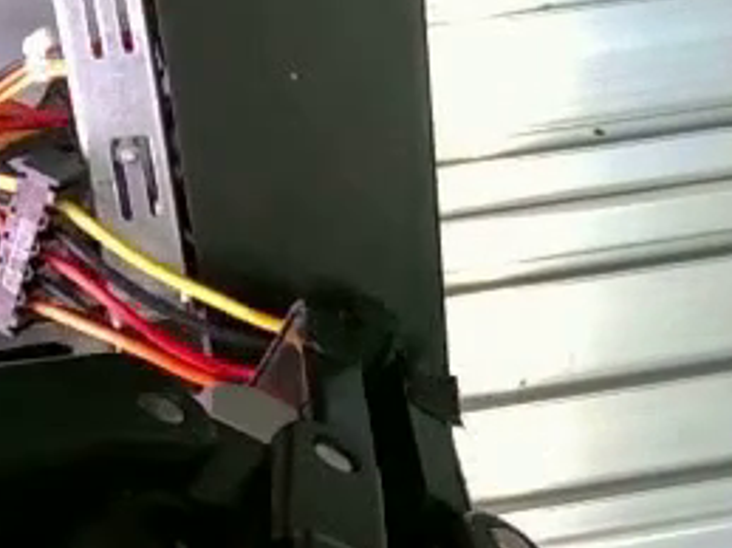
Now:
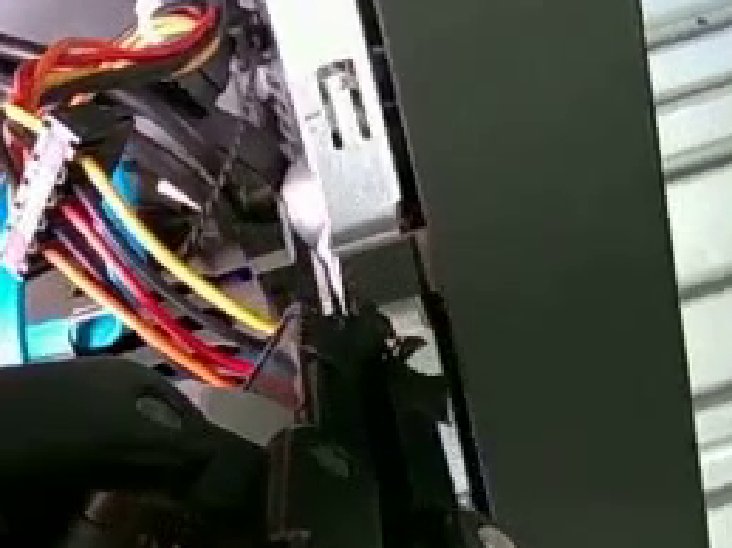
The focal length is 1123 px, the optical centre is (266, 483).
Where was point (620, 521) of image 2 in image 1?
out of view
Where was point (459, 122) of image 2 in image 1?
[245, 212]
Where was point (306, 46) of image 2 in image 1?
[105, 115]
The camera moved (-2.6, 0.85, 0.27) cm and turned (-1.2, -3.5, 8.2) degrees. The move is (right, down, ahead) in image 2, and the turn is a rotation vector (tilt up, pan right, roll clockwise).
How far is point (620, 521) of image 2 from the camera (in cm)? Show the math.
Same point in image 1: out of view, so can't triangulate
Depth by eye ~ 18.8 cm
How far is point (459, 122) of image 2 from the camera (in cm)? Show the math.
Same point in image 1: (245, 212)
Lens distortion: small
Without the rotation = (245, 212) rotated by (1.2, 3.5, -8.2) degrees = (273, 188)
Shift in x = 273 - 459 = -186 px
Pixels from centre = 273 - 266 = 7 px
Depth = (focal length * move right - pixels from centre * move ahead) / shift = (1123 * (-2.6) - 7 * 0.27) / (-186) = (-2919.8 - 1.89) / (-186) = -2921.69 / (-186) = 15.7 cm
